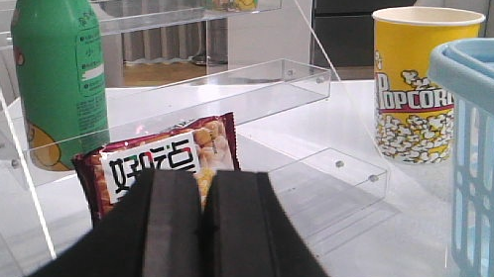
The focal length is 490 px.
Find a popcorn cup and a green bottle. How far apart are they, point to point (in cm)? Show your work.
Popcorn cup: at (413, 87), depth: about 56.2 cm
Green bottle: at (57, 47), depth: about 35.5 cm
Gap in the image plane: about 34.8 cm
Depth gap = 56.2 - 35.5 = 20.7 cm
Straight-line distance = sqrt(gap in the image plane^2 + depth gap^2) = sqrt(34.8^2 + 20.7^2) = 40.5 cm
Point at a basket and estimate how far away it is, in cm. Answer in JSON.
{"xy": [487, 166], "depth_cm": 33.1}
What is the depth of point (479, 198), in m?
0.35
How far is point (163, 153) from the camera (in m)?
0.38
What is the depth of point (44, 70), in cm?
36.0
